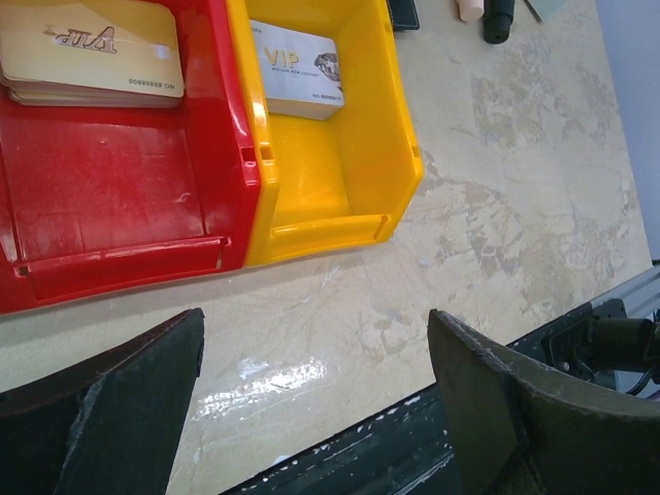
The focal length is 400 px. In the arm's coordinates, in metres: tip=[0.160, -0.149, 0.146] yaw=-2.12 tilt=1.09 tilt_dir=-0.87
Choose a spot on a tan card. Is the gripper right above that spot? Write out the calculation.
Tan card: pixel (118, 45)
Where the gripper would land: (212, 316)
Error right in the image ≈ -0.071 m
Error up in the image ≈ 0.150 m
Image right, in the arm's axes = (cos(yaw), sin(yaw)) = (cos(-2.12), sin(-2.12)) = (-0.522, -0.853)
Image up, in the arm's axes = (-sin(yaw), cos(yaw)) = (0.853, -0.522)
Move = error right * image right + error up * image up = -0.071 * (-0.522, -0.853) + 0.150 * (0.853, -0.522) = (0.165, -0.018) m
New position = tip + move = (0.160, -0.149) + (0.165, -0.018) = (0.325, -0.167) m
Length of the move = sqrt(0.165^2 + (-0.018)^2) = 0.166 m
Lined up (within 0.02 m)? 0.166 >= 0.02, so no
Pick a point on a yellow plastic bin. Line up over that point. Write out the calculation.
Yellow plastic bin: pixel (342, 175)
Where the gripper would land: (212, 316)
Error right in the image ≈ 0.099 m
Error up in the image ≈ 0.114 m
Image right, in the arm's axes = (cos(yaw), sin(yaw)) = (cos(-2.12), sin(-2.12)) = (-0.522, -0.853)
Image up, in the arm's axes = (-sin(yaw), cos(yaw)) = (0.853, -0.522)
Move = error right * image right + error up * image up = 0.099 * (-0.522, -0.853) + 0.114 * (0.853, -0.522) = (0.046, -0.144) m
New position = tip + move = (0.160, -0.149) + (0.046, -0.144) = (0.206, -0.293) m
Length of the move = sqrt(0.046^2 + (-0.144)^2) = 0.151 m
Already lined up (within 0.02 m)? 0.151 >= 0.02, so no
